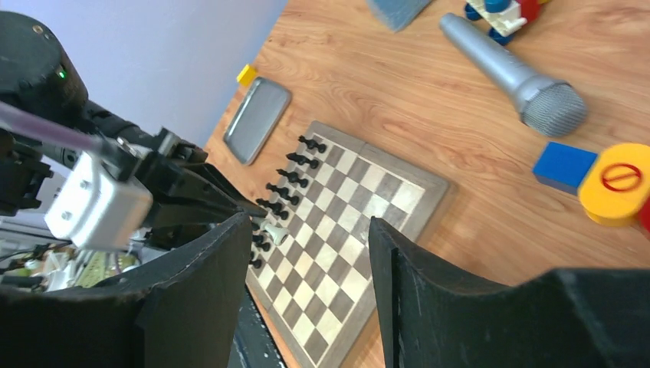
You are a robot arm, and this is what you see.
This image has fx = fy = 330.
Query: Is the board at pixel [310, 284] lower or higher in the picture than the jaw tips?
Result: lower
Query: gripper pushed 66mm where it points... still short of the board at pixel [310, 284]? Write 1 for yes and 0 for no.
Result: 1
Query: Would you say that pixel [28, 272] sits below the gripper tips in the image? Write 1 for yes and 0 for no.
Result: 1
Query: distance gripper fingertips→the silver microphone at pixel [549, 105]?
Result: 26.9cm
